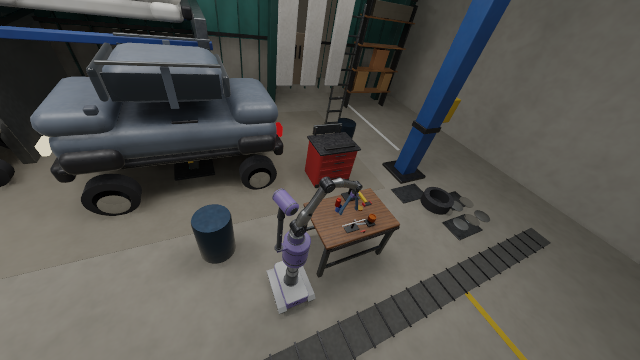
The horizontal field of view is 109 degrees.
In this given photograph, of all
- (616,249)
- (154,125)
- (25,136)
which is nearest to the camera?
(154,125)

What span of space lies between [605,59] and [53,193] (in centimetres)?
1029.4

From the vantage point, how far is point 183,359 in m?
2.444

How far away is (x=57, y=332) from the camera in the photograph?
244.4 cm

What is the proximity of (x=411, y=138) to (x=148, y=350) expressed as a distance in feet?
17.660

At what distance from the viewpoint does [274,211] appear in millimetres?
4121

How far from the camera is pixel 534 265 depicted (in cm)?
415.1

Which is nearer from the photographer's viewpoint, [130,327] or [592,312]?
[130,327]

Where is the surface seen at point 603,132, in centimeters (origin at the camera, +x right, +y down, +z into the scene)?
(583.1, -97.7, 471.7)

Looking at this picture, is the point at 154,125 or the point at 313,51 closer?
the point at 154,125

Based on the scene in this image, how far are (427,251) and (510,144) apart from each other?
14.833ft

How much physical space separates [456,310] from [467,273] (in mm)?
736

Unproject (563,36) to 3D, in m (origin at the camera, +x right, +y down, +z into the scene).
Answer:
(5.299, -3.123, 4.990)

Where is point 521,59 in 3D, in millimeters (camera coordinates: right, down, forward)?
(5002, -2991, 5692)

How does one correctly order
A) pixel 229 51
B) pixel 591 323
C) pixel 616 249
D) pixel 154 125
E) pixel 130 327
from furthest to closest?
1. pixel 229 51
2. pixel 616 249
3. pixel 591 323
4. pixel 154 125
5. pixel 130 327

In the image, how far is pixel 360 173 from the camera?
536.5 centimetres

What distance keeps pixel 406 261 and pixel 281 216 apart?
8.962 ft

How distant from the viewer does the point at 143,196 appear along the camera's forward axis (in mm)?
3913

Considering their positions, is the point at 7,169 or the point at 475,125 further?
the point at 475,125

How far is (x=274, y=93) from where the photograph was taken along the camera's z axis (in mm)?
7192

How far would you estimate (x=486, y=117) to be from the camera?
661.7 centimetres

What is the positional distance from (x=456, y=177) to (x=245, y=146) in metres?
5.213

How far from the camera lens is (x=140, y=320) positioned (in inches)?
103.75
